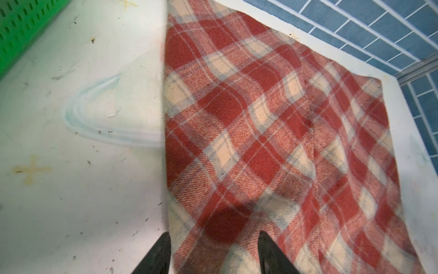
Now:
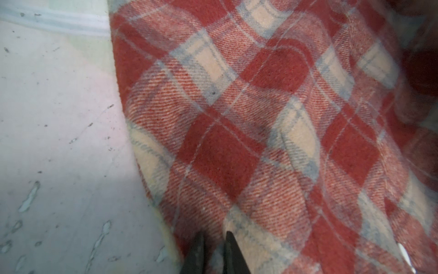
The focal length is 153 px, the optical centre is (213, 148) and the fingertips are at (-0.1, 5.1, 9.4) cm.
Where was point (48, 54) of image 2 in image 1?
[118, 164]
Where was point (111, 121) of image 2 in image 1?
[160, 215]
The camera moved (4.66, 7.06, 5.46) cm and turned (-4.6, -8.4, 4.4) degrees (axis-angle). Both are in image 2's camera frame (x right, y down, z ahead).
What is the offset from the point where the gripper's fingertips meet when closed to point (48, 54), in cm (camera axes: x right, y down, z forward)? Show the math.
Same point in image 1: (118, 164)
Lens distortion: small, but non-square pixels can throw off triangulation
Depth ≈ 10.9 cm
Right of the camera ≈ -11.6 cm
Down from the camera ≈ -6.4 cm
From the fingertips = (right, down, depth) - fingertips = (-11.6, -6.4, 10.9) - (-0.1, 5.1, 9.4) = (-11.5, -11.5, 1.5) cm
Between the fingers? no
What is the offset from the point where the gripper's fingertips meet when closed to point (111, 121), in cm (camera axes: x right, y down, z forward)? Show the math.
Same point in image 1: (160, 215)
Lens distortion: small, but non-square pixels can throw off triangulation
Depth ≈ 10.8 cm
Right of the camera = (x - centre x) × depth / focal length = (111 - 213) × 10.8 / 153 = -7.2 cm
Down from the camera = (y - centre y) × depth / focal length = (121 - 148) × 10.8 / 153 = -1.9 cm
From the fingertips = (right, down, depth) - fingertips = (-7.2, -1.9, 10.8) - (-0.1, 5.1, 9.4) = (-7.1, -7.0, 1.4) cm
Between the fingers? no
